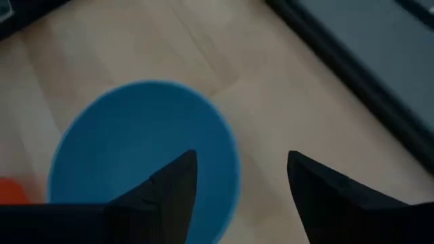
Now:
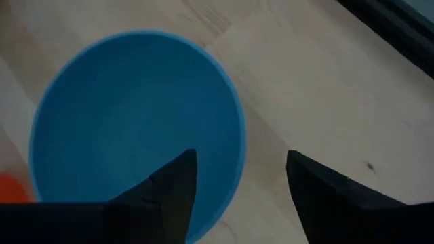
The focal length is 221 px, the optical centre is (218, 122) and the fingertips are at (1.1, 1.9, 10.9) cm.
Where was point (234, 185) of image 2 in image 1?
[230, 212]
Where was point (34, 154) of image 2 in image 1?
[55, 169]
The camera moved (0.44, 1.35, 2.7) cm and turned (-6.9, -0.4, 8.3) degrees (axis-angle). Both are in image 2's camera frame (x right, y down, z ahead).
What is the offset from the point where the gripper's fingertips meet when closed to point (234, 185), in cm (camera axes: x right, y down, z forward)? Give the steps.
In image 1: (230, 212)
Lens distortion: small
Corrected for the turn = (230, 212) rotated by (6.9, 0.4, -8.3) degrees = (242, 180)
Parallax in x = 242 - 234 = 8 px, too small to triangulate
Depth by eye: about 13.2 cm
Right of the camera = (x - centre x) * depth / focal length = (234 - 218) * 13.2 / 221 = 1.0 cm
Down from the camera = (y - centre y) * depth / focal length = (185 - 122) * 13.2 / 221 = 3.8 cm
From the fingertips = (right, down, depth) - fingertips = (1.0, 3.8, 13.2) - (1.1, 1.9, 10.9) = (-0.1, 1.9, 2.3) cm
Is that point where the fingertips would close? no
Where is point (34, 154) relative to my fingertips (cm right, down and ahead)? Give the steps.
In image 1: (55, 169)
Lens distortion: small
Corrected for the turn = (55, 169) rotated by (6.9, 0.4, -8.3) degrees = (68, 164)
Parallax in x = 68 - 34 = 34 px
Pixels from centre = 68 - 218 = -150 px
Depth = (focal length * move right - pixels from centre * move ahead) / parallax = (221 * 0.44 - (-150) * 2.7) / 34 = (97.24 - (-405)) / 34 = 502.24 / 34 = 14.8 cm
Right of the camera: about -12.5 cm
Down from the camera: about 2.2 cm
From the fingertips = (right, down, depth) - fingertips = (-12.5, 2.2, 14.8) - (1.1, 1.9, 10.9) = (-13.6, 0.3, 3.9) cm
Is that point where the fingertips would close? no
